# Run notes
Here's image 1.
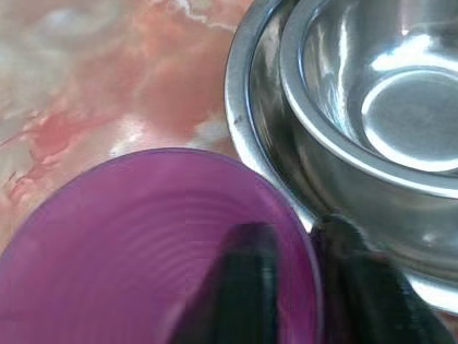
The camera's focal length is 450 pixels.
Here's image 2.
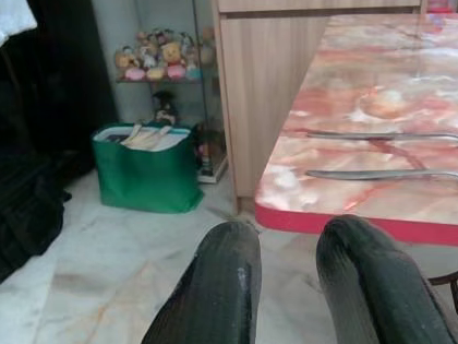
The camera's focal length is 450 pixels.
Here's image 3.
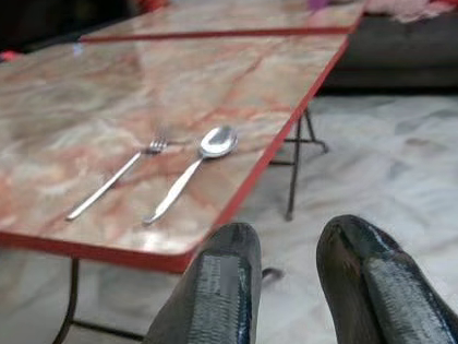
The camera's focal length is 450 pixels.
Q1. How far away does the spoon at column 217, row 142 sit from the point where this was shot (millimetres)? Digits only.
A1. 505

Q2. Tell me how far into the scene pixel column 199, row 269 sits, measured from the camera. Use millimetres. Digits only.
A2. 71

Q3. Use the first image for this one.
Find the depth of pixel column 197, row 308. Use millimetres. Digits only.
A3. 71

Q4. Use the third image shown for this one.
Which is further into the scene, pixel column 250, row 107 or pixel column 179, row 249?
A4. pixel column 250, row 107

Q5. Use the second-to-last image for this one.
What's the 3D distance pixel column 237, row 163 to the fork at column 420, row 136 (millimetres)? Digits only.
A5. 1100

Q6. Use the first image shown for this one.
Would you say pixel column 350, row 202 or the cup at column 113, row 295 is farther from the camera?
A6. pixel column 350, row 202

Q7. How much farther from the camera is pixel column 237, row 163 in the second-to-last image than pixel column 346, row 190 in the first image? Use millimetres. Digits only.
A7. 1346

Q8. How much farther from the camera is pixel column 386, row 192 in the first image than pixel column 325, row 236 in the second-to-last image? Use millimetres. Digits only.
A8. 41

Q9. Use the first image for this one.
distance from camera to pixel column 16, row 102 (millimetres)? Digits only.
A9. 256

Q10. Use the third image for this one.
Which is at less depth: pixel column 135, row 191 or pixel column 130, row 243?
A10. pixel column 130, row 243

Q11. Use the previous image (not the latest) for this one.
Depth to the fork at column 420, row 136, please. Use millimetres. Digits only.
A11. 410

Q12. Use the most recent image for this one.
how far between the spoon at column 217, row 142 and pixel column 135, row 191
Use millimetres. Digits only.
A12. 112

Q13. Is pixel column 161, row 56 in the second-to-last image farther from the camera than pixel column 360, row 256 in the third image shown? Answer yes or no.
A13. yes

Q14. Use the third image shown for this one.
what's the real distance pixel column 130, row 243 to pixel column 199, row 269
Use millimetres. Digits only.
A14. 309

